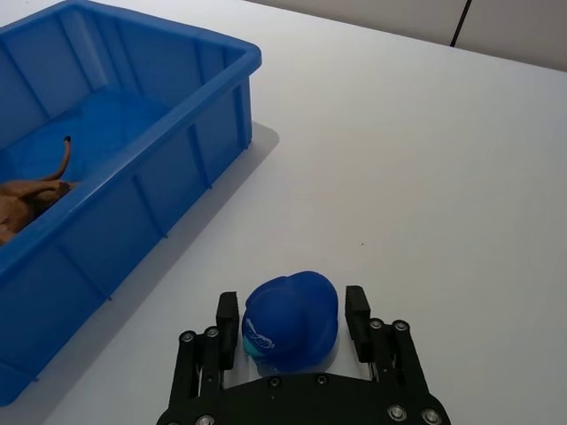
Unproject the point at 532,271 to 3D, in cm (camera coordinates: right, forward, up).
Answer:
(14.4, 20.0, -3.4)

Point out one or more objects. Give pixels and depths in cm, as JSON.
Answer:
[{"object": "blue toy", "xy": [292, 330], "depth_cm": 14.1}]

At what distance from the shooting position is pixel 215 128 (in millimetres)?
219

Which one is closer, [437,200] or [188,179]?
[188,179]

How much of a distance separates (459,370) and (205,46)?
9.61 inches

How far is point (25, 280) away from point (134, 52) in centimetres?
20.5

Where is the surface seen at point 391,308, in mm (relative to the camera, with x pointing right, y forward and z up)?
(58, 186, -51)

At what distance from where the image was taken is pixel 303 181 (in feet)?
0.81

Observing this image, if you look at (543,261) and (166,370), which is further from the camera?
(543,261)

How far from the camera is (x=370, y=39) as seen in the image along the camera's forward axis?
1.257ft

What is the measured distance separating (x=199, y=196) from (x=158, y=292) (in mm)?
71

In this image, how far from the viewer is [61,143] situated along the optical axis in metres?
0.27

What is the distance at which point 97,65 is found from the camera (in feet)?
0.99

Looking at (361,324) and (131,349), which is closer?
(361,324)

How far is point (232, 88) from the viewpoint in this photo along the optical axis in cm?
20.6

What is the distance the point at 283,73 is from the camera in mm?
342

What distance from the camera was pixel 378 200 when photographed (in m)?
0.24

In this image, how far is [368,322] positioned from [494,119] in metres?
0.24
